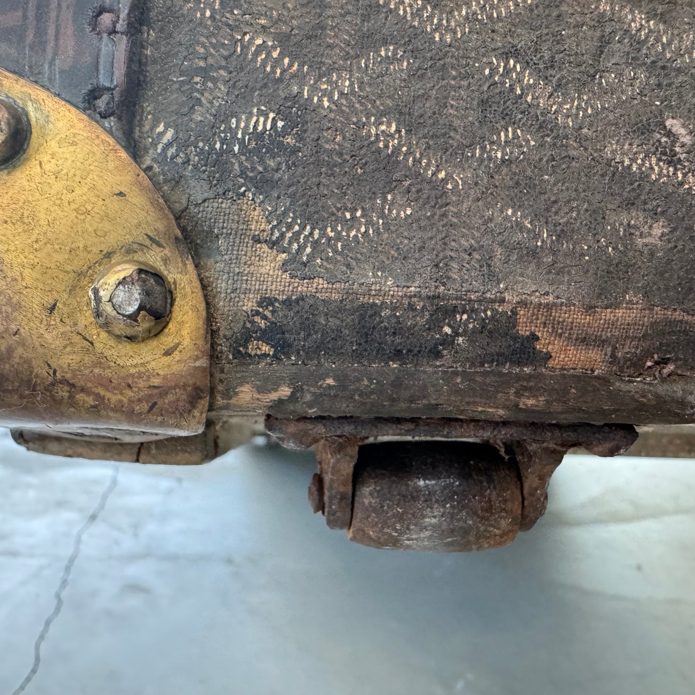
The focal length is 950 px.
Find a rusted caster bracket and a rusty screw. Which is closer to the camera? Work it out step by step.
Rusted caster bracket: at (438, 475), depth: about 14.6 cm
Rusty screw: at (131, 302), depth: about 11.7 cm
Comparison: 11.7 < 14.6
Answer: rusty screw
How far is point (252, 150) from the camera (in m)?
0.12
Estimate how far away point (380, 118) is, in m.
0.13
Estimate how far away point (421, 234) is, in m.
0.13
